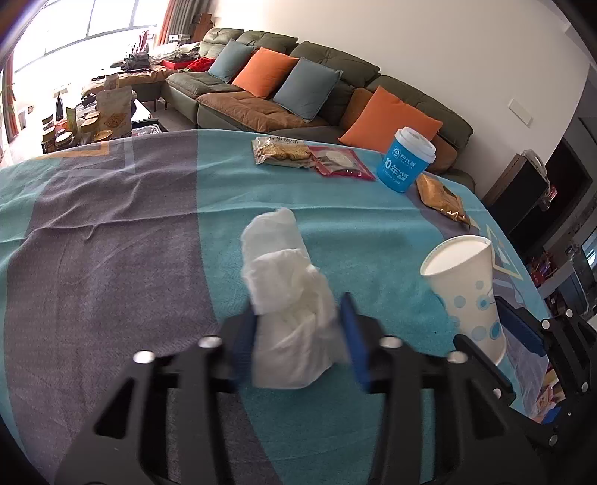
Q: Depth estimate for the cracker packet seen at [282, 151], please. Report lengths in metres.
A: Roughly 0.222 m.
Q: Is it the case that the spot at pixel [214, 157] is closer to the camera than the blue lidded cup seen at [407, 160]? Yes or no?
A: Yes.
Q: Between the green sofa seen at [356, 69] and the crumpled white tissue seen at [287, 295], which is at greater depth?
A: The green sofa.
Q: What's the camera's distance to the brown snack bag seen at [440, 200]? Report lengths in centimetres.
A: Roughly 29.0 cm.
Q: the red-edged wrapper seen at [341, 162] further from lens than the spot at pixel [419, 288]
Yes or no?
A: Yes.
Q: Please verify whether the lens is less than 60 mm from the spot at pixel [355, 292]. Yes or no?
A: No.
